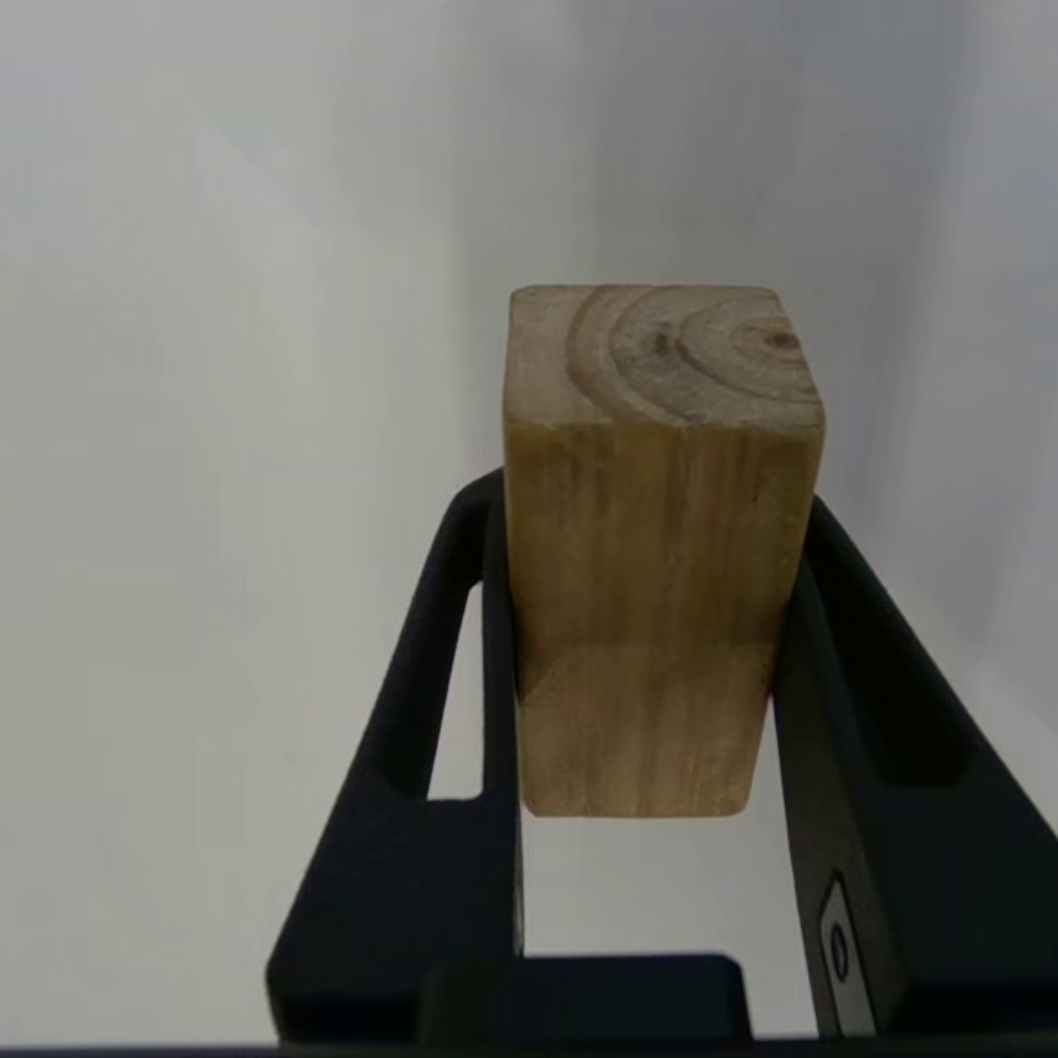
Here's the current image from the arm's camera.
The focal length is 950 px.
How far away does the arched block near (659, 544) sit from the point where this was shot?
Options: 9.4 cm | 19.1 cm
9.4 cm
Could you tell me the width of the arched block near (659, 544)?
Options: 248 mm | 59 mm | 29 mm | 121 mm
29 mm
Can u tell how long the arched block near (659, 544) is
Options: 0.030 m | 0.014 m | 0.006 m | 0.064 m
0.064 m
